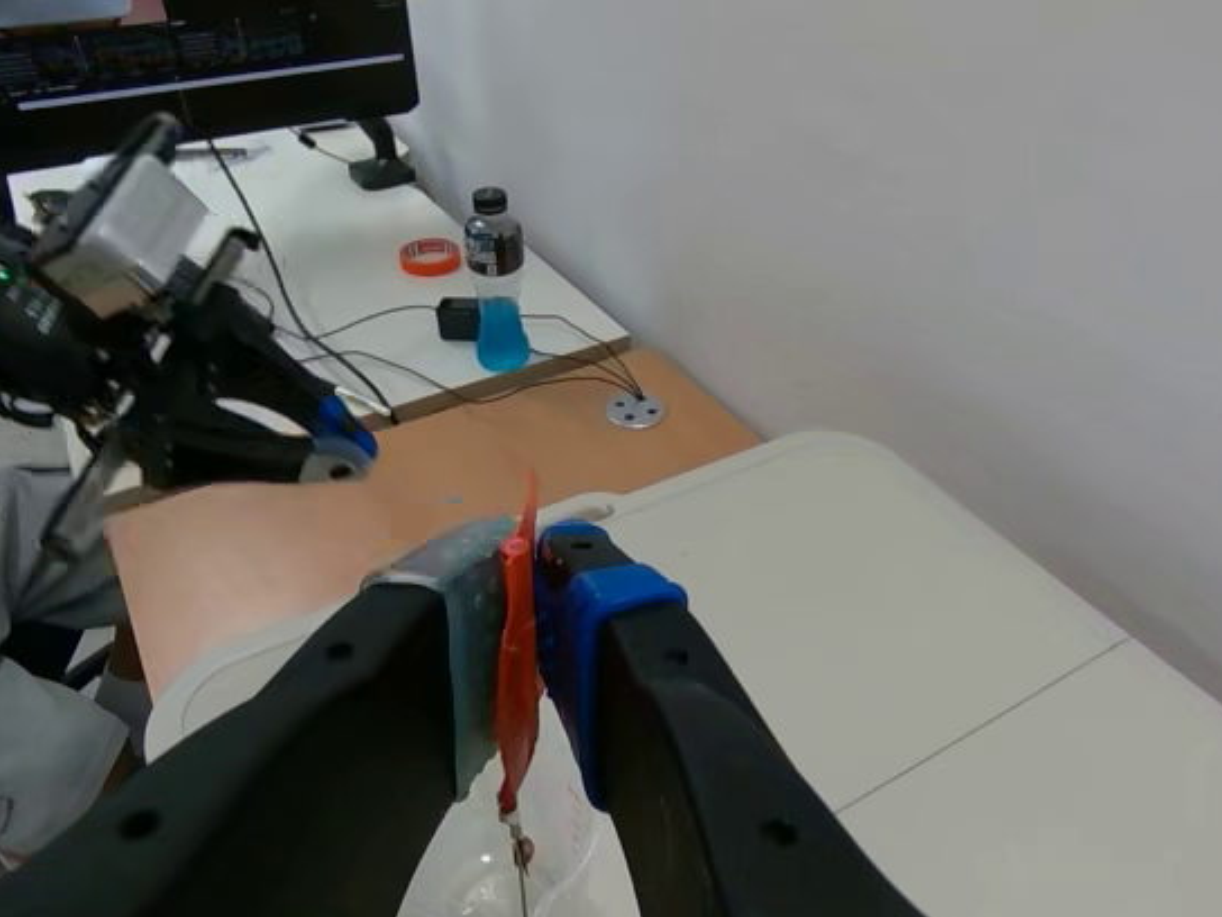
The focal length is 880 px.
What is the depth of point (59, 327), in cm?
32.0
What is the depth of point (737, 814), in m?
0.068
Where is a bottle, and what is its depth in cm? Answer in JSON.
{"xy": [495, 234], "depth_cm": 101.2}
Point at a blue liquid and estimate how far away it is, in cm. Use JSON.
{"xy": [504, 349], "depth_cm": 113.8}
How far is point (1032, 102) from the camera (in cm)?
62.6
